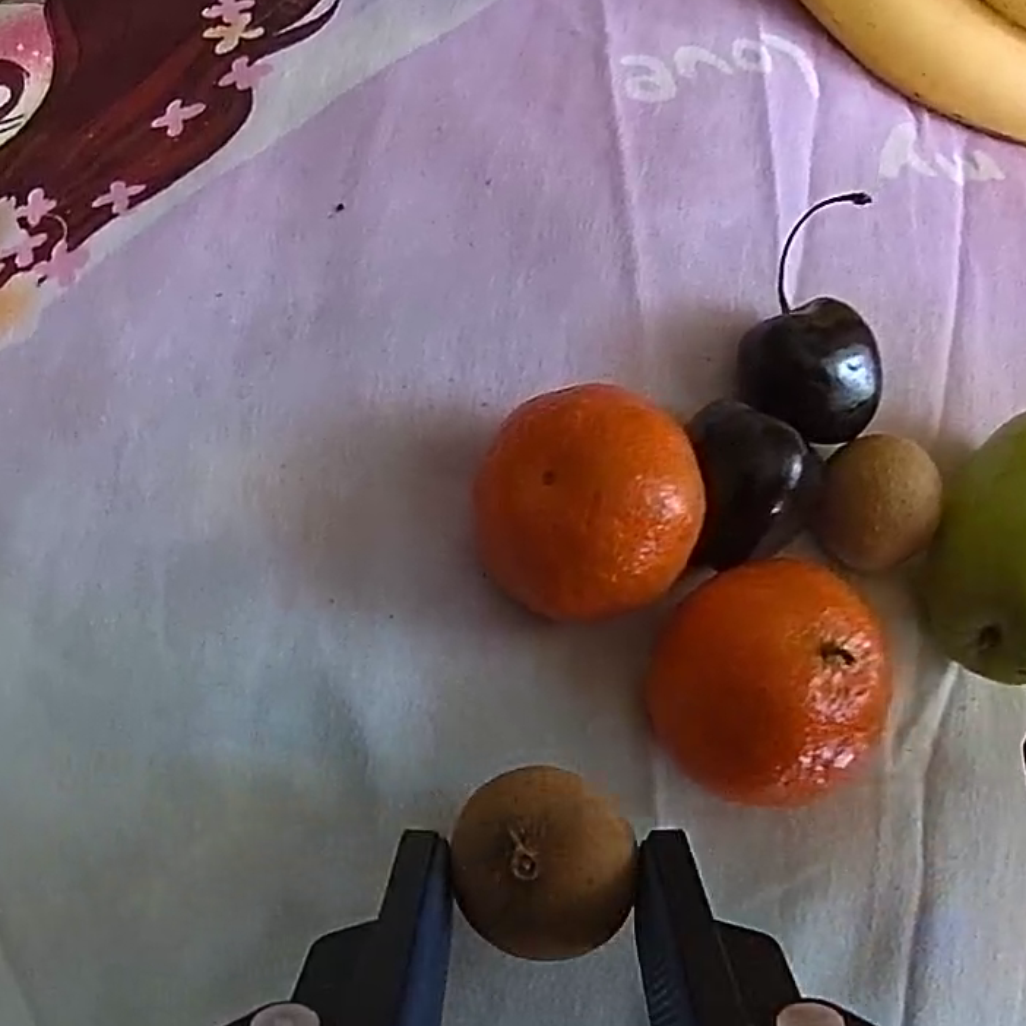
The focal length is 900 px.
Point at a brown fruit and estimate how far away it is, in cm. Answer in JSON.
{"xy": [542, 883], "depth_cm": 11.1}
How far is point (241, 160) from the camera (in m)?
0.156
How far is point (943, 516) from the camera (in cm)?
15.8
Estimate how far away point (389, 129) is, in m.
0.161
